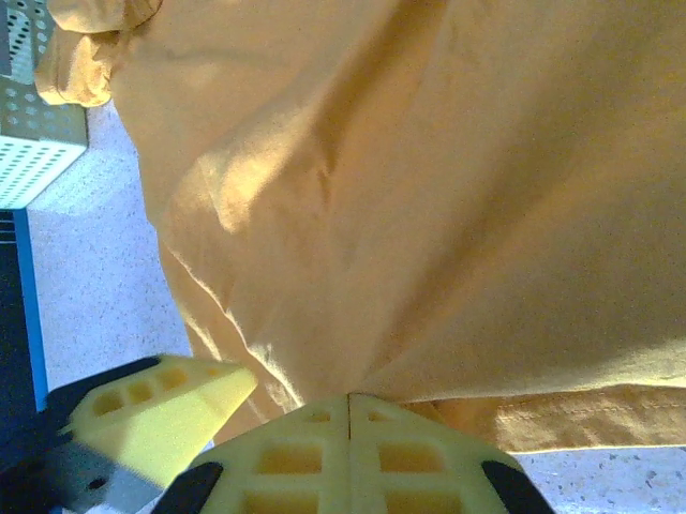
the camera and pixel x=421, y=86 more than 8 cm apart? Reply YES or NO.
YES
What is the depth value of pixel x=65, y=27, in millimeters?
378 mm
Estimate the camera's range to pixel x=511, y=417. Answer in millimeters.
178 mm
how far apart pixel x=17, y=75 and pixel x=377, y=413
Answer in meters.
0.524 m
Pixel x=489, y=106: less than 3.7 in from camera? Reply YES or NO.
NO
